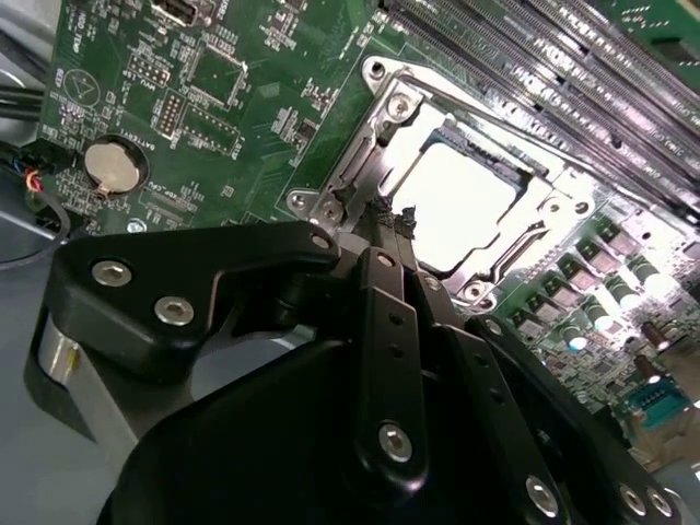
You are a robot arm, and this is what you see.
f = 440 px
Q: Distance of the spot at pixel <366, 124> from the lens?
A: roughly 14.8 cm
Q: Which lies at a shorter distance from the camera: the cover at pixel <377, 131> or the spot at pixel <606, 407>?
A: the cover at pixel <377, 131>
Q: Compute the depth of the spot at pixel <364, 88> in camera coordinates.
A: roughly 14.6 cm
Q: Let me know the depth of the lever at pixel <514, 249>.
A: roughly 17.2 cm
Q: For the spot at pixel <629, 382> and the spot at pixel <173, 194>, which is farther from the camera?
A: the spot at pixel <629, 382>
Q: Does the gap between the lens and the spot at pixel <51, 197> exceed 40 cm?
A: no
